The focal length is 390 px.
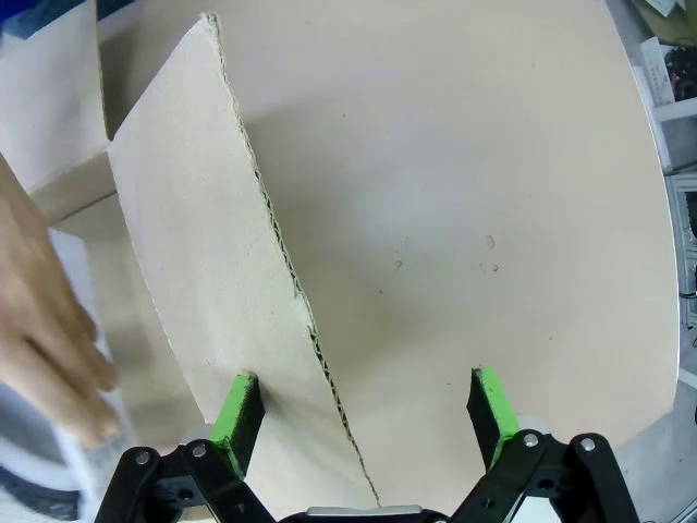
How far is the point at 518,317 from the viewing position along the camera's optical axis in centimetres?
31.7

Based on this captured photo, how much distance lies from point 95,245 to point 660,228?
53.5 cm

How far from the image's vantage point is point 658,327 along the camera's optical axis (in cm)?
32.8

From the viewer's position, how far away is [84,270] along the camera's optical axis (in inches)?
11.51

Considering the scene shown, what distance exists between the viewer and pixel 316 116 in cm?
28.6

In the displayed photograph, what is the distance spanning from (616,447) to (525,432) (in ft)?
1.290

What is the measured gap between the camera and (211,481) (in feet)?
0.285

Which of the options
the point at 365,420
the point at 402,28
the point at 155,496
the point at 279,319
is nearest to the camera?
the point at 155,496

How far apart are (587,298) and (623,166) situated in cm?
13.1

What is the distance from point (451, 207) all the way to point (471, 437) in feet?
0.690

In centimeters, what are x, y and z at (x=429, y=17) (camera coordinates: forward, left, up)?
(27.6, -6.6, 20.9)

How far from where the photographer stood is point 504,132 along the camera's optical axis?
29.3 cm

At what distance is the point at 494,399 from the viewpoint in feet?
0.382

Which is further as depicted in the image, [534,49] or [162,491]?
[534,49]

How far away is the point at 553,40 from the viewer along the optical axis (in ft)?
0.923

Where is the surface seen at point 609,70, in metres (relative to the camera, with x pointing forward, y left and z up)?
(0.286, -0.249, 0.192)

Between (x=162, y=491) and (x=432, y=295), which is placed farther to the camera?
(x=432, y=295)

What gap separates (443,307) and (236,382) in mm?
206

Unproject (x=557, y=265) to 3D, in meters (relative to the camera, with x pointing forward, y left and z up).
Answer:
(0.312, -0.180, 0.004)

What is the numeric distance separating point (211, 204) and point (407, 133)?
7.90 inches

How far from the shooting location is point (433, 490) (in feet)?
1.122

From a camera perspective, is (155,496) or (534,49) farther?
(534,49)

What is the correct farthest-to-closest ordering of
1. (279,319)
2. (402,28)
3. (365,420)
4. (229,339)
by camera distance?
(365,420) → (402,28) → (229,339) → (279,319)
